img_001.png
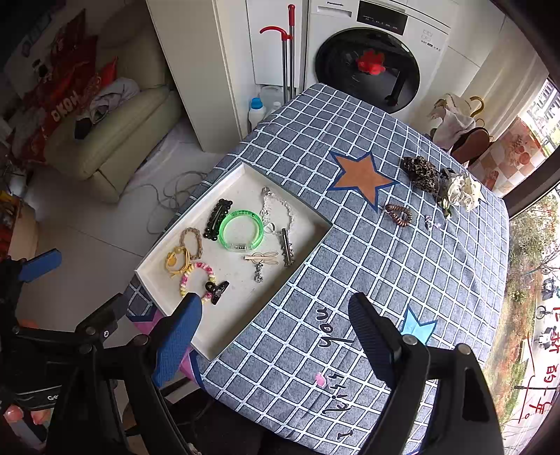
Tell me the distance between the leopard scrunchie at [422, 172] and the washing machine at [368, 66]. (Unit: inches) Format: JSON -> {"answer_in": 25.5}
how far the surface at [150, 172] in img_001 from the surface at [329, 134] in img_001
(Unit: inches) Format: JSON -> {"answer_in": 44.1}
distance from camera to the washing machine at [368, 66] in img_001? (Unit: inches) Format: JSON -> {"answer_in": 24.9}
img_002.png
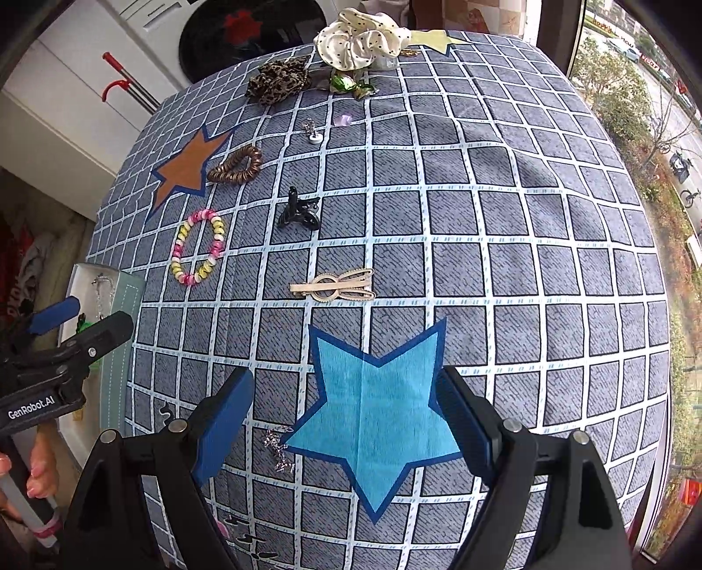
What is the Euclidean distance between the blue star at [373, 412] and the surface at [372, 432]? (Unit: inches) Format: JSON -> {"answer_in": 0.5}
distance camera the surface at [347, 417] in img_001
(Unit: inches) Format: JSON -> {"answer_in": 10.1}
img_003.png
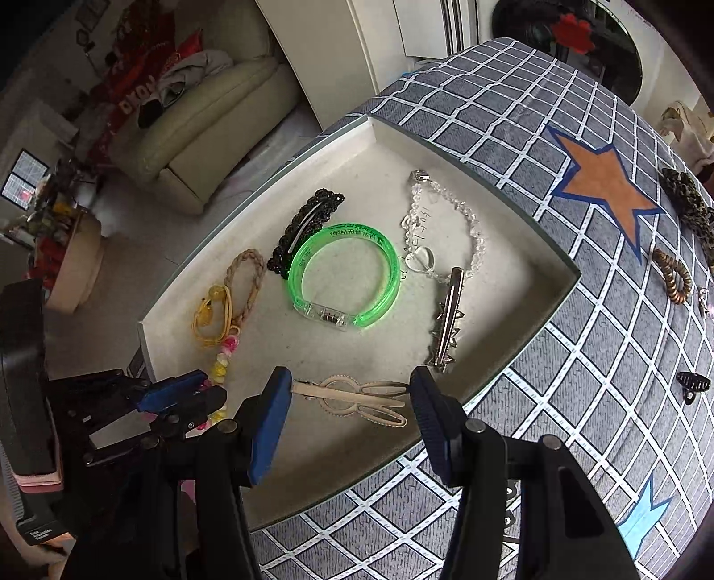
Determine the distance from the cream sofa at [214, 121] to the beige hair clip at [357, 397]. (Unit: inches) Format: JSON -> {"answer_in": 36.5}
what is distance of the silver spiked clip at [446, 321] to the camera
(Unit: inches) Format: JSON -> {"answer_in": 6.3}
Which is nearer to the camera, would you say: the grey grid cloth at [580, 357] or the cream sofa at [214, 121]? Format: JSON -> {"answer": "grey grid cloth"}
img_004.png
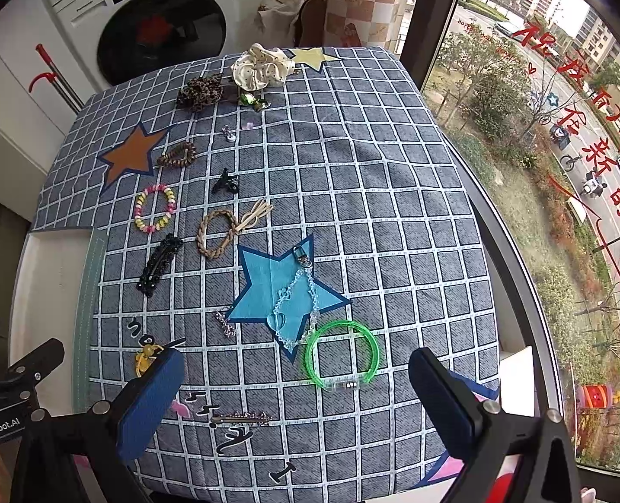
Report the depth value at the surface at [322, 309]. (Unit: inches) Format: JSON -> {"answer_in": 10.9}
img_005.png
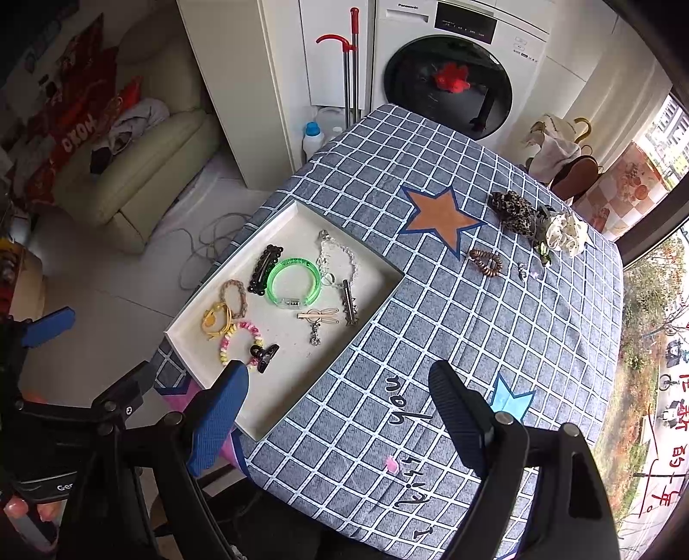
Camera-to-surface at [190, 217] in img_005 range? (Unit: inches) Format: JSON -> {"answer_in": 43.7}
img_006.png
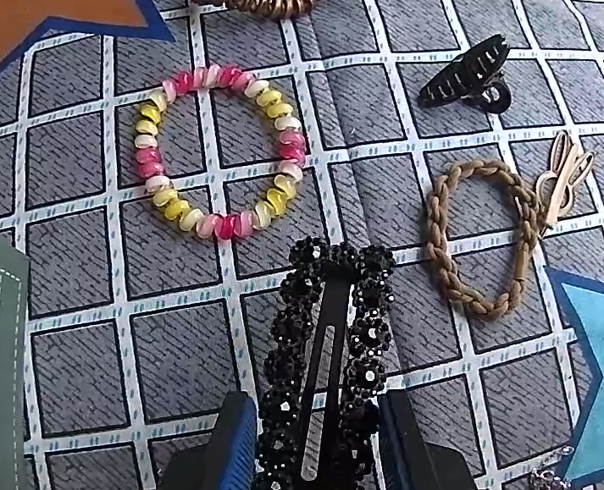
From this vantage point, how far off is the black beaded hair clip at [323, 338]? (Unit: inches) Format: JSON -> {"answer_in": 4.9}
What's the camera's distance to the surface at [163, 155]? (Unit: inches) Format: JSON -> {"answer_in": 7.6}
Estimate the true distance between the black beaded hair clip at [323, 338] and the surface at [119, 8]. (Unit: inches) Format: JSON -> {"answer_in": 7.2}
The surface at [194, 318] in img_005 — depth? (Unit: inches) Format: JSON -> {"answer_in": 14.2}
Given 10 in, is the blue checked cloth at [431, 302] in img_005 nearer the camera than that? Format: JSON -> {"answer": false}
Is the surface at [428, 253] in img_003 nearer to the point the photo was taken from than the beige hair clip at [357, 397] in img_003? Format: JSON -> {"answer": false}
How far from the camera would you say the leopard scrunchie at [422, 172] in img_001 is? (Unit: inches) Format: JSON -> {"answer_in": 14.6}
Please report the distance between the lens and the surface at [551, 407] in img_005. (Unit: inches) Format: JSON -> {"answer_in": 11.6}
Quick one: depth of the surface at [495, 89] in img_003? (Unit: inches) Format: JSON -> {"answer_in": 8.2}
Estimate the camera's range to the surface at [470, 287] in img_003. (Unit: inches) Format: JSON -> {"answer_in": 6.6}
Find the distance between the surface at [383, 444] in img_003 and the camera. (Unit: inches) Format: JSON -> {"answer_in": 6.1}
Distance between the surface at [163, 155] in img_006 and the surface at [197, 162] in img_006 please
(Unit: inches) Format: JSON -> {"answer_in": 0.6}
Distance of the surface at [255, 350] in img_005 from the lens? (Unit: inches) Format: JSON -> {"answer_in": 13.1}
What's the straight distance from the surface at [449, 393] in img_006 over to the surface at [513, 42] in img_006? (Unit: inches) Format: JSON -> {"answer_in": 6.5}
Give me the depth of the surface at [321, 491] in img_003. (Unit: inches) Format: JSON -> {"answer_in": 6.1}
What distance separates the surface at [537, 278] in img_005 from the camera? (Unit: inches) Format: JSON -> {"answer_in": 14.6}
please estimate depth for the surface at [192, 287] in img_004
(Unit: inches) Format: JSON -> {"answer_in": 10.9}
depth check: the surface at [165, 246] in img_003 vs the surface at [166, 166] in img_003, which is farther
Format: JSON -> {"answer": "surface at [165, 246] in img_003"}
